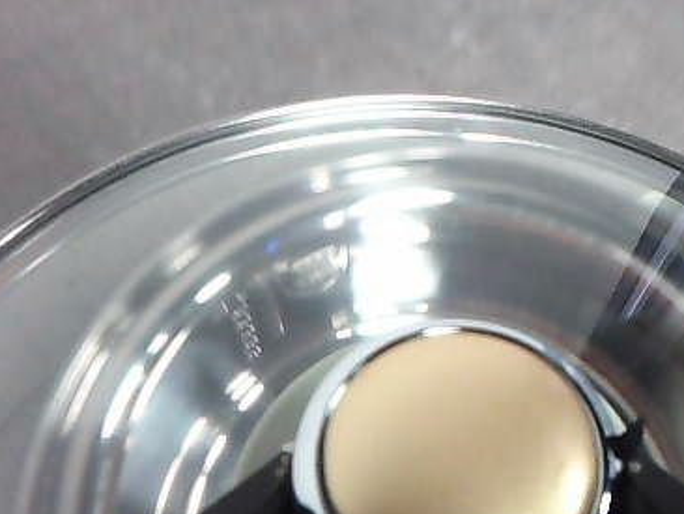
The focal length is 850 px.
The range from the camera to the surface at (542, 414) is 0.10 metres.
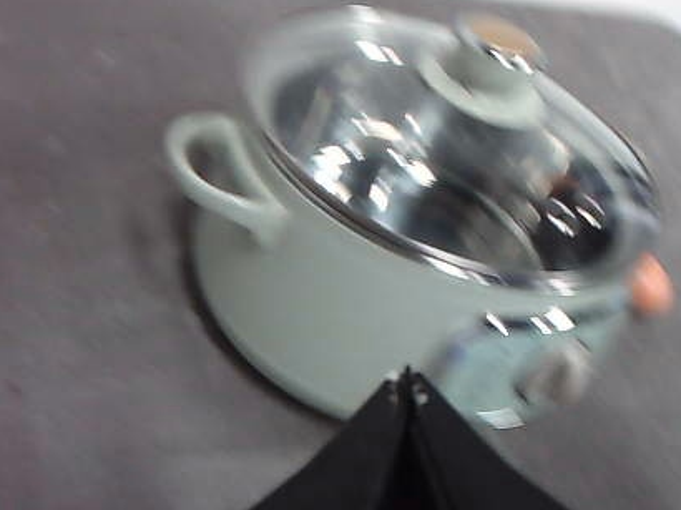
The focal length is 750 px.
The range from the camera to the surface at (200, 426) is 0.40 metres.
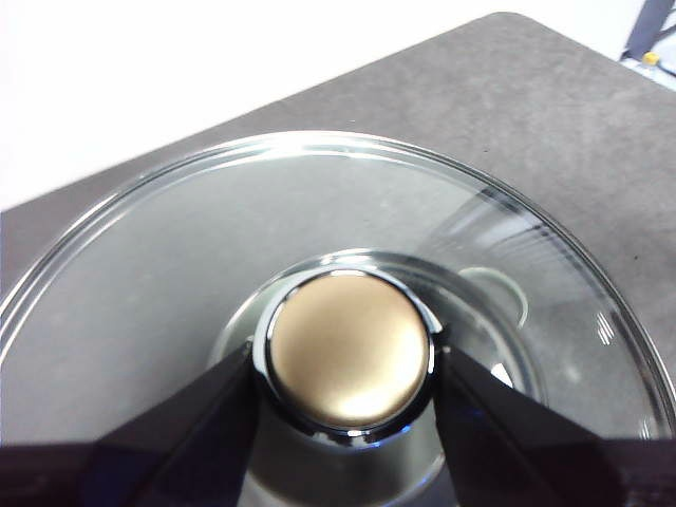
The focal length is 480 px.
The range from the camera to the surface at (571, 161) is 0.70 metres.
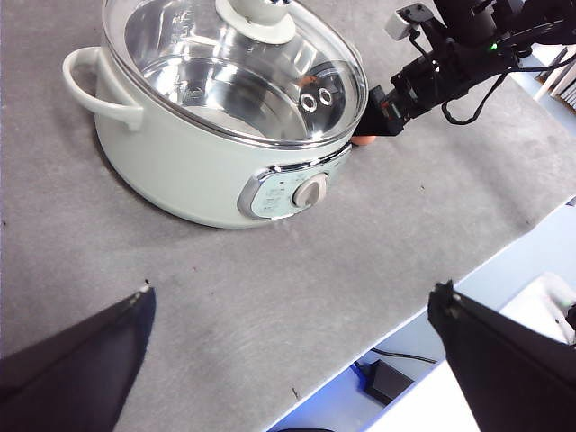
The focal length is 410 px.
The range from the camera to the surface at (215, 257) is 0.40 metres.
